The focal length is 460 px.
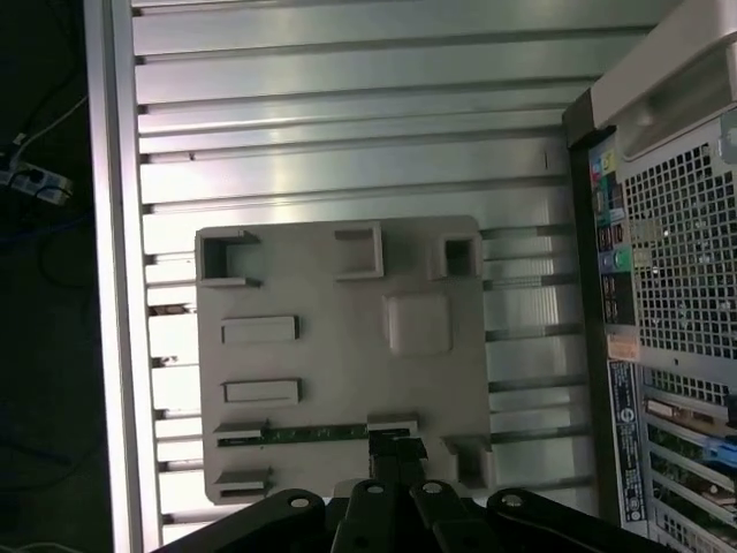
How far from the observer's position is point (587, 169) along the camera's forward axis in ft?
1.123

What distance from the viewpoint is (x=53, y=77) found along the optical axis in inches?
47.26

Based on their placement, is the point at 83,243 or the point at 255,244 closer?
the point at 255,244

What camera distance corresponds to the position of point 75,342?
3.768ft

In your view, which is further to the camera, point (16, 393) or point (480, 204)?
point (16, 393)

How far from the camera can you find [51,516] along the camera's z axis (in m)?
1.136

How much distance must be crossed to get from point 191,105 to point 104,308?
17.2cm

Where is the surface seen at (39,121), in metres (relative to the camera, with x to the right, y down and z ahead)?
(-0.862, -0.427, 1.189)

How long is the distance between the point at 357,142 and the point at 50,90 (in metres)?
1.248

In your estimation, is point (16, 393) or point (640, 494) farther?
point (16, 393)

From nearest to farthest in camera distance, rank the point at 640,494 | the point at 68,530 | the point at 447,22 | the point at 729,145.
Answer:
the point at 729,145 < the point at 640,494 < the point at 447,22 < the point at 68,530

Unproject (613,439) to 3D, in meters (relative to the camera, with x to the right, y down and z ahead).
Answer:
(0.184, 0.116, 0.336)

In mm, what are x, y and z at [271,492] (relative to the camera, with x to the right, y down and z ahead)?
(-71, 155, 336)

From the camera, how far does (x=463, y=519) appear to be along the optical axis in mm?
101

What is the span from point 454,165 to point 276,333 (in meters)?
0.189

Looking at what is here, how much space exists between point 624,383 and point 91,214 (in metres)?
1.251

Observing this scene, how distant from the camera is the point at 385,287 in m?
0.347

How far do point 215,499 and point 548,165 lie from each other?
1.156 ft

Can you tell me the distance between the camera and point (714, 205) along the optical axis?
23.1cm

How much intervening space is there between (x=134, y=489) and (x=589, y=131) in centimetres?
42.5

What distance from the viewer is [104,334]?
348 millimetres

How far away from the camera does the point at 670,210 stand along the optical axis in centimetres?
26.3

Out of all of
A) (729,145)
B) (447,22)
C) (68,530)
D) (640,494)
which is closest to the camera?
(729,145)
